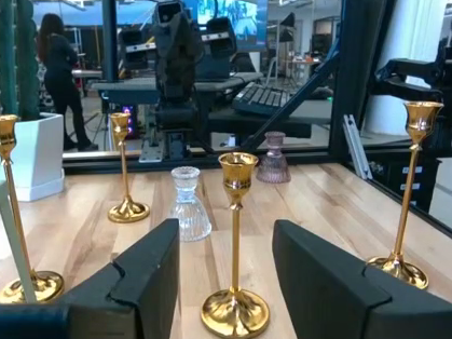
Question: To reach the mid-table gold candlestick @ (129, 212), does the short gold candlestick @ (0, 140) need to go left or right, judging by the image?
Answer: right

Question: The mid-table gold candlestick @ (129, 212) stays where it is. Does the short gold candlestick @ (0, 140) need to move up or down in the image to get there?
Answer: down

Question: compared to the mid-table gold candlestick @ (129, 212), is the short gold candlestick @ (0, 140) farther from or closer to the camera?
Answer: closer

